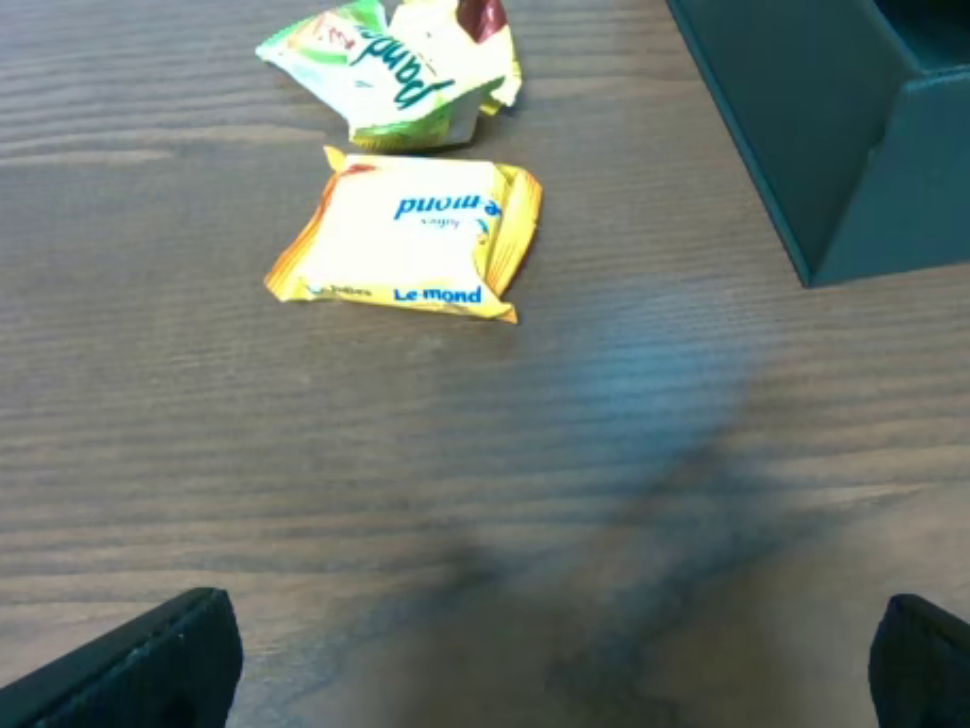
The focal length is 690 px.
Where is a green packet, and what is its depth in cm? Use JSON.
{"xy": [409, 92], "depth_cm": 23.6}
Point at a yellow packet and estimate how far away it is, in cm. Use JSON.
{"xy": [413, 237], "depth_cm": 21.7}
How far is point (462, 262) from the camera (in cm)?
21.2
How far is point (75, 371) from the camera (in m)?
0.224
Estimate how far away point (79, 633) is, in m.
0.182
